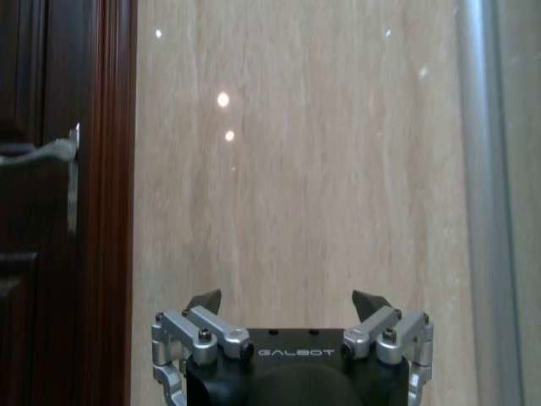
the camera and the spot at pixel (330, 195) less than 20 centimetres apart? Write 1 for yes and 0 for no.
0
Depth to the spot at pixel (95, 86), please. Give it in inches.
14.1 inches
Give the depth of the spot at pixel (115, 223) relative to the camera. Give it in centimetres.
34.2 centimetres
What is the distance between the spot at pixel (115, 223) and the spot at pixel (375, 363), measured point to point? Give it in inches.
13.1 inches
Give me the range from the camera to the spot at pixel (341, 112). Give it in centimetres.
41.7 centimetres
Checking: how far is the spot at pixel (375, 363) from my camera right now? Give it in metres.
0.123 metres
